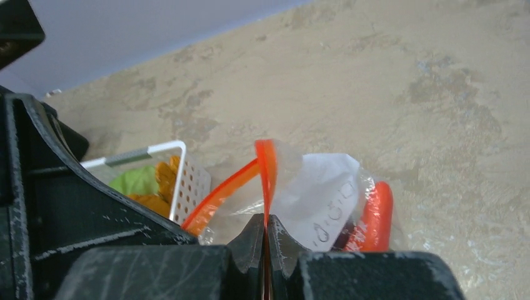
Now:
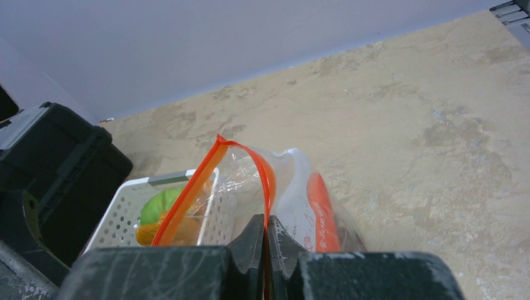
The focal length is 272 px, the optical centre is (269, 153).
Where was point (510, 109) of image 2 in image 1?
[499, 56]
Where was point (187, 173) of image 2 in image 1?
[150, 150]
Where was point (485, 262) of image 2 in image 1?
[476, 222]
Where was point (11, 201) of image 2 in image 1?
moved
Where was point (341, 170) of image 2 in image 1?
[322, 134]
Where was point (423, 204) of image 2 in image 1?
[411, 166]
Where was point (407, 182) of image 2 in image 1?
[393, 144]
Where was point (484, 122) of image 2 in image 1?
[472, 73]
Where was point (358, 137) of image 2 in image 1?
[338, 96]
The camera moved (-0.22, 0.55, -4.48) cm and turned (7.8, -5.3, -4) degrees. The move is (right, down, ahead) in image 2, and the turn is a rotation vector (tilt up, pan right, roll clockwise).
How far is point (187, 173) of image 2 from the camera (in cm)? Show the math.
Match in image 1: (150, 150)
Lens distortion: small
Without the rotation = (150, 150) rotated by (-7.8, 5.3, 4) degrees = (178, 179)
Shift in x = 178 - 187 = -9 px, too small to triangulate
Depth ≈ 42.8 cm
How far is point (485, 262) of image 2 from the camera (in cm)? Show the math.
Match in image 1: (476, 222)
Lens distortion: small
Without the rotation = (476, 222) rotated by (-7.8, 5.3, 4) degrees = (524, 288)
Shift in x = 524 - 485 = 39 px
Pixels from centre = 524 - 269 = 255 px
Depth = (focal length * move right - pixels from centre * move ahead) / shift = (272 * (-0.22) - 255 * (-4.48)) / 39 = (-59.84 - (-1142.4)) / 39 = 1082.56 / 39 = 27.8 cm
